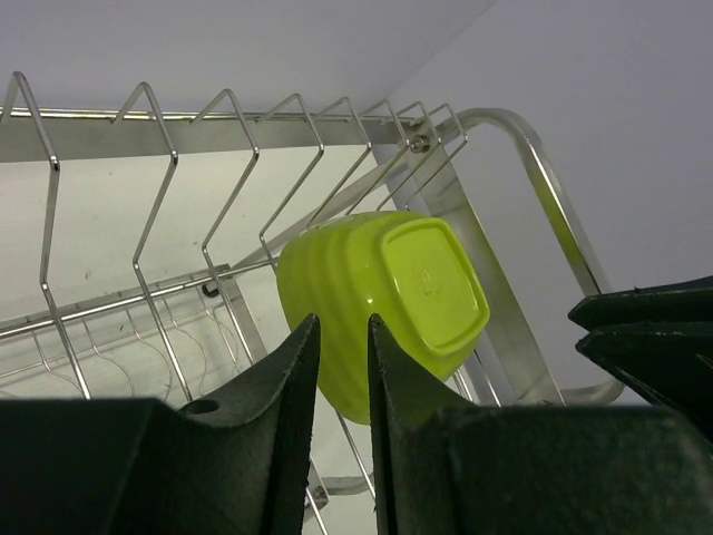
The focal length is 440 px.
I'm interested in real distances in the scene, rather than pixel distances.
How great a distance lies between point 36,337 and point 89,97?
27.6 centimetres

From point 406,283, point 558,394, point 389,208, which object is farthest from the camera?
point 389,208

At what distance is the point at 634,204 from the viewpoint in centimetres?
62.3

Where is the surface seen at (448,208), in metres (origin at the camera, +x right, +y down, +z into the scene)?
(0.055, -0.040, 0.281)

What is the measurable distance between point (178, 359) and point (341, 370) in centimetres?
37.2

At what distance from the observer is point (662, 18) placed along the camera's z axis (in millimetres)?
556

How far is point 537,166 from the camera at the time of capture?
0.238 meters

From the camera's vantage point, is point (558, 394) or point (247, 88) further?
point (247, 88)

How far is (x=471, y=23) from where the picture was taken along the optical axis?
708mm

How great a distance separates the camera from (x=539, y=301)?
745mm

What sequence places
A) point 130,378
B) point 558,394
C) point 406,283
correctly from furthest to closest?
point 130,378 > point 558,394 > point 406,283

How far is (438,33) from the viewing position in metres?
0.699

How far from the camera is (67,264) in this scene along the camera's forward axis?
1.455ft

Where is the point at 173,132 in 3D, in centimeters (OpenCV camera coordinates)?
(-7.1, -5.2, 16.1)

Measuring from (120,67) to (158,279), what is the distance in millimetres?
236

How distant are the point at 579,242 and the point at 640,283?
1.645 ft

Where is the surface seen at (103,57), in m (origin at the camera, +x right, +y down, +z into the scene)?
(-0.270, -0.222, 0.445)

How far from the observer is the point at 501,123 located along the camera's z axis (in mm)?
249

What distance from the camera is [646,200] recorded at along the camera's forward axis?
24.12 inches

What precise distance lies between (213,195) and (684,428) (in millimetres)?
608

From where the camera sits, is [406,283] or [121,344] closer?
[406,283]

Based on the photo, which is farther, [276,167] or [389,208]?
[389,208]
